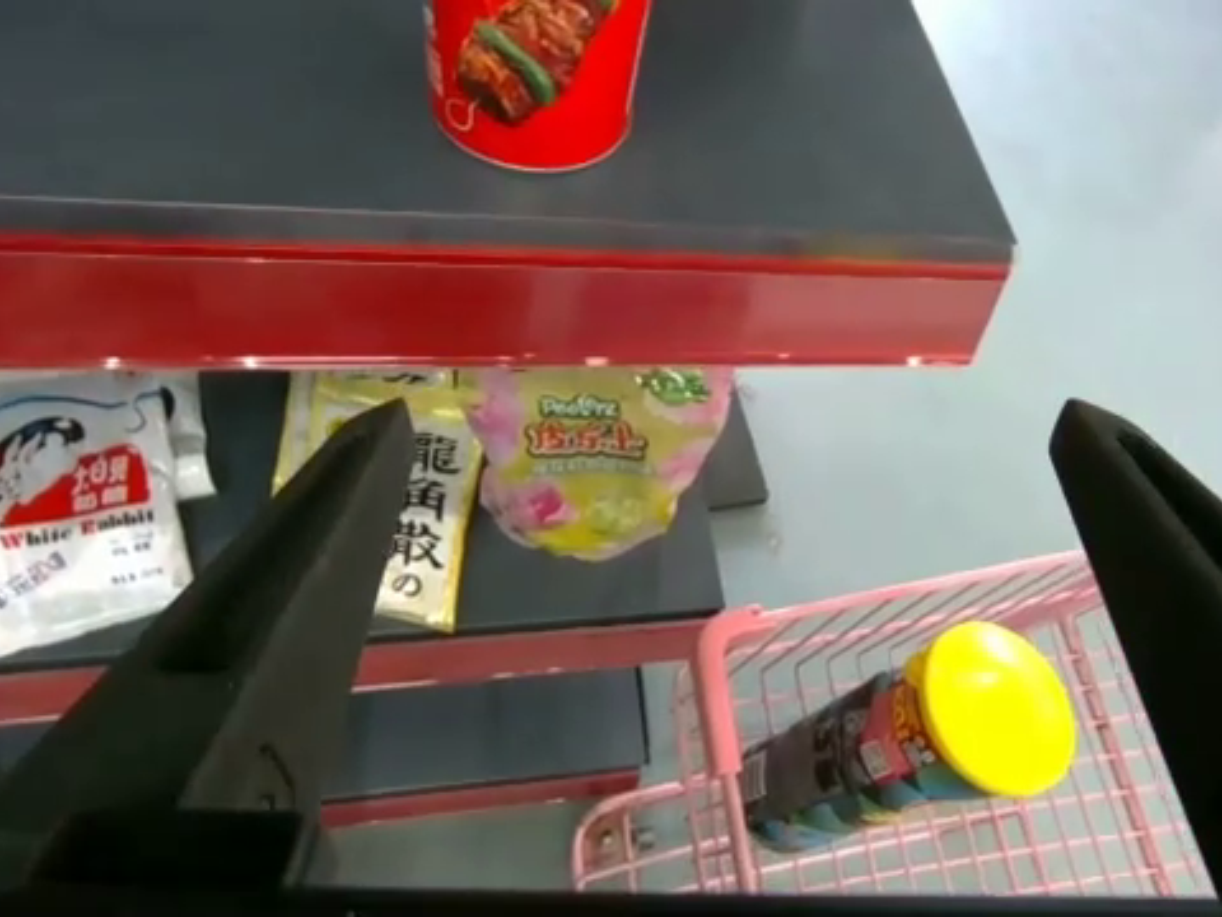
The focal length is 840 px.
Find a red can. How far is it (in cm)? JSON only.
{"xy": [533, 59], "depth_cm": 21.9}
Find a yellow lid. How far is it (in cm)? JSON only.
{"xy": [999, 714], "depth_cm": 32.8}
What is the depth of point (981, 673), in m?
0.335
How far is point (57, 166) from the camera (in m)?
0.225
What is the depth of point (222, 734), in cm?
7.1
